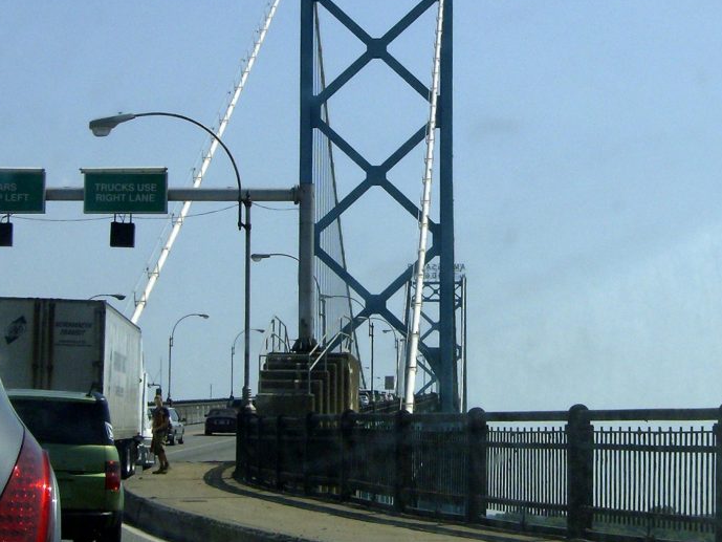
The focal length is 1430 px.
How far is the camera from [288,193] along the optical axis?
108 feet

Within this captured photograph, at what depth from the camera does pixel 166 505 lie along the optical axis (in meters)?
17.7

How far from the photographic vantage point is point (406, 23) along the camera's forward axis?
184ft

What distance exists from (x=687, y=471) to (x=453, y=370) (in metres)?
46.0

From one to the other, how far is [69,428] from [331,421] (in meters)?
7.57

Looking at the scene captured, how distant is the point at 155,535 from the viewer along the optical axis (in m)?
17.0

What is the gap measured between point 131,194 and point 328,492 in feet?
54.7

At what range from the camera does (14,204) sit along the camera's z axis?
119ft

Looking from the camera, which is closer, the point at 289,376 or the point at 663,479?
the point at 663,479

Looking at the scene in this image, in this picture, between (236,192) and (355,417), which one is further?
(236,192)

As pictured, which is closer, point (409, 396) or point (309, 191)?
point (309, 191)

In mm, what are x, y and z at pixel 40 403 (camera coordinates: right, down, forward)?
(-3009, 1238, 13637)

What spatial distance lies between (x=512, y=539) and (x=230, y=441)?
1827 inches

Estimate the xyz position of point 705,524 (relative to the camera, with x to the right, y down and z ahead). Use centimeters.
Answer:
(266, 196, 1102)

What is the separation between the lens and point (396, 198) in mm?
53439

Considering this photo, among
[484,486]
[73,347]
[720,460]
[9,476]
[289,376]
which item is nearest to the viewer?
[9,476]

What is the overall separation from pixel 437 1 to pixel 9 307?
117ft

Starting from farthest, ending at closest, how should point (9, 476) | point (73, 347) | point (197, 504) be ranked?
point (73, 347) → point (197, 504) → point (9, 476)

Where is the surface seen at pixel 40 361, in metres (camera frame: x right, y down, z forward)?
(-5.79, 1.63, 26.23)

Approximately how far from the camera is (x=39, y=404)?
1363 cm

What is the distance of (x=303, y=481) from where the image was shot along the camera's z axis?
2135 centimetres

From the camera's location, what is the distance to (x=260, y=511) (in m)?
17.5

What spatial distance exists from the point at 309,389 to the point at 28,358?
38.7ft
